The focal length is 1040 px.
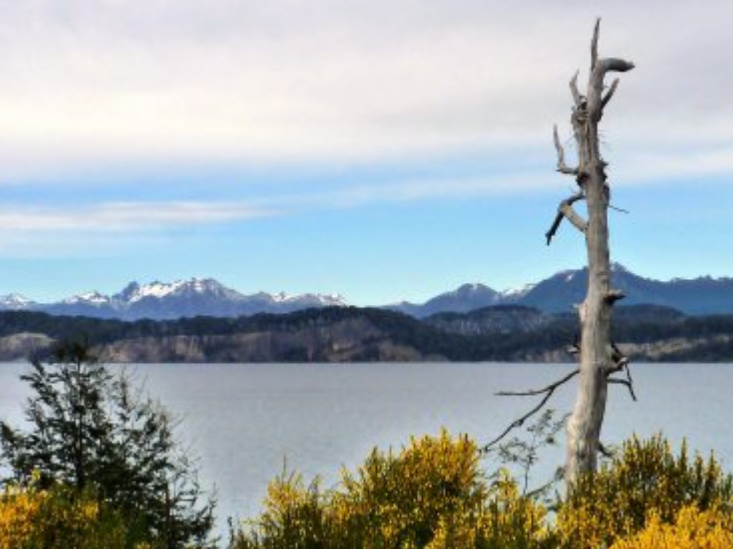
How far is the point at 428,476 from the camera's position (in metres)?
10.7

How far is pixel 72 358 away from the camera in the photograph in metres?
27.4

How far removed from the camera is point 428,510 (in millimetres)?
9973

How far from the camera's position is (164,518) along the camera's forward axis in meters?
24.9

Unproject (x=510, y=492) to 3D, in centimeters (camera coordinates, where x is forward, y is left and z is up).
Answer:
(909, -127, -192)

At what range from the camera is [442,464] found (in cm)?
1081

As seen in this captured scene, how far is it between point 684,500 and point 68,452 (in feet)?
65.7

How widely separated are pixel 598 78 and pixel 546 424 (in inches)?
535

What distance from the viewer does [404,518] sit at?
368 inches

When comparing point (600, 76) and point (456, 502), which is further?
point (600, 76)

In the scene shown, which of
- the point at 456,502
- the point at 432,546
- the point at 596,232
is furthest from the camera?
the point at 596,232

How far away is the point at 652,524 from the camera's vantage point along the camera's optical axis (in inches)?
308

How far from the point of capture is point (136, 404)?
2932 cm

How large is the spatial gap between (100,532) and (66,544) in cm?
28

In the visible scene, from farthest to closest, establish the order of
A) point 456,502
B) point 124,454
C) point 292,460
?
point 292,460
point 124,454
point 456,502

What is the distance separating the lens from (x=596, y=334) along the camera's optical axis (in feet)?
54.0

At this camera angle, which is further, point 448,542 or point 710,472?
point 710,472

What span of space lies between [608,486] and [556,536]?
1.92 metres

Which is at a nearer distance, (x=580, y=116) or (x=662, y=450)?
(x=662, y=450)

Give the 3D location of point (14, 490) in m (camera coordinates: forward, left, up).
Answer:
(9.46, 3.14, -1.93)

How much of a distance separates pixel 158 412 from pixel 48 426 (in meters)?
3.44

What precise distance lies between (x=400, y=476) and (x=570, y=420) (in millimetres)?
6581

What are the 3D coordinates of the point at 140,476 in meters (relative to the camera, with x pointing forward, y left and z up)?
(27.35, 5.86, -5.26)
